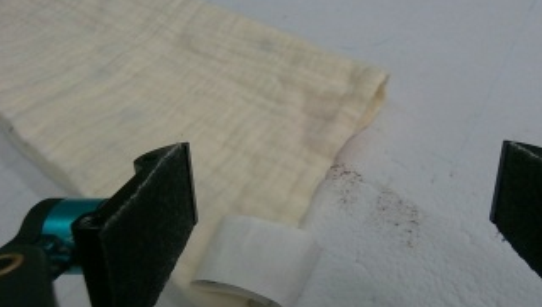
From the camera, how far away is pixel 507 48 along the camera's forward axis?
0.228 m

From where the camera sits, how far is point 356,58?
22.8cm

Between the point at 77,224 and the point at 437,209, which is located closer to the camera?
the point at 77,224

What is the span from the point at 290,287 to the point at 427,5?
0.777 ft

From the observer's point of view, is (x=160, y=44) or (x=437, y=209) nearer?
(x=437, y=209)

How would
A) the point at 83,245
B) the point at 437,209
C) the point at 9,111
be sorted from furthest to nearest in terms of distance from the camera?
1. the point at 9,111
2. the point at 437,209
3. the point at 83,245

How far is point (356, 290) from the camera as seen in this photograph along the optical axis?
0.136 metres

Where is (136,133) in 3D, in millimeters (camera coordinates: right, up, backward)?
(-68, 10, -194)

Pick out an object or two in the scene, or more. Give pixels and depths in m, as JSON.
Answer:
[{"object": "white label", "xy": [254, 263], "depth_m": 0.129}]

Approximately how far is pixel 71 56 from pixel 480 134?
0.807ft

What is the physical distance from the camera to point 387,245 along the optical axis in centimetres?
14.6

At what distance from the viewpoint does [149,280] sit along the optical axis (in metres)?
0.078

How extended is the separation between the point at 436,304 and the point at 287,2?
0.231m

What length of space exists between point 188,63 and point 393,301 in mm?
167

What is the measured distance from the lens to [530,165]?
7.7 centimetres

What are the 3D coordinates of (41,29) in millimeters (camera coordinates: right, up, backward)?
(-155, 84, -262)

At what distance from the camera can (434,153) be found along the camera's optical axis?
0.175 m

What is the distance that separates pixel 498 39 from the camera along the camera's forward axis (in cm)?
23.5
